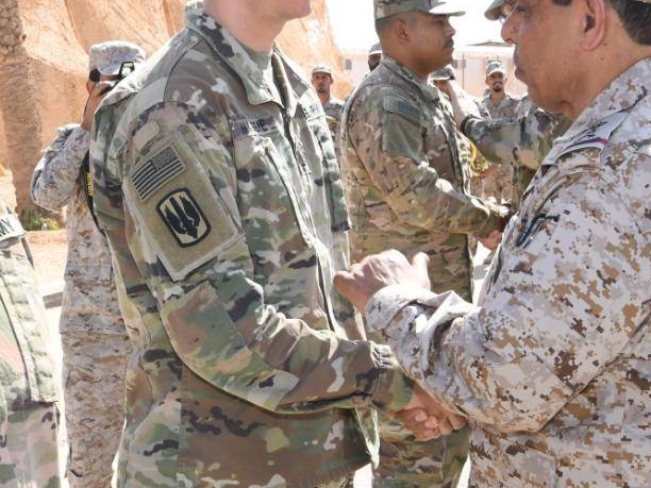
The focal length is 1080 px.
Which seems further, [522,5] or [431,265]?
[431,265]

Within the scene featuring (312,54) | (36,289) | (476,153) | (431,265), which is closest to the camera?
(36,289)

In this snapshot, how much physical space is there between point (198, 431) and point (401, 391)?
19.4 inches

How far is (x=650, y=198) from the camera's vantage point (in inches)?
86.5

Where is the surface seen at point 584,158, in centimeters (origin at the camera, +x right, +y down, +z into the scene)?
(52, -17, 223)

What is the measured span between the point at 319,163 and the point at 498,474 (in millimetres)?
943

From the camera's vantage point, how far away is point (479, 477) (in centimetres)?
259

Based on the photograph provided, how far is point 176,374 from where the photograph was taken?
2.62 metres

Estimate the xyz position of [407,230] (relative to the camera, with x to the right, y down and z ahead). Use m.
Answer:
(0.36, -0.06, 4.88)

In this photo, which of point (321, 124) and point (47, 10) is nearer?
point (321, 124)

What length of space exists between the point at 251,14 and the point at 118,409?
7.41ft

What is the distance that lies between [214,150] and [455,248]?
259 centimetres

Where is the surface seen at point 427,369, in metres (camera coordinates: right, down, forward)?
(0.22, 0.28, 2.43)

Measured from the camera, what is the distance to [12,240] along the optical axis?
1.96 meters

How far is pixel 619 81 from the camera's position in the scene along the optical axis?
2388 mm

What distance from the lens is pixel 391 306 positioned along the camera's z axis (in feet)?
8.37

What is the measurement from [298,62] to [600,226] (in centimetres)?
2869

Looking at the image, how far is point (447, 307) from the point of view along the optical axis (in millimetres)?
2510

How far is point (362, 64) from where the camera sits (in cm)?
5337

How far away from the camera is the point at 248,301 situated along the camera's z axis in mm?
2472

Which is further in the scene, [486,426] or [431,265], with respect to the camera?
[431,265]

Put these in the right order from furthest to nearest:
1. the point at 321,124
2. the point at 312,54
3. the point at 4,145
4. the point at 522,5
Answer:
1. the point at 312,54
2. the point at 4,145
3. the point at 321,124
4. the point at 522,5

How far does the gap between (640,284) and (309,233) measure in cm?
85
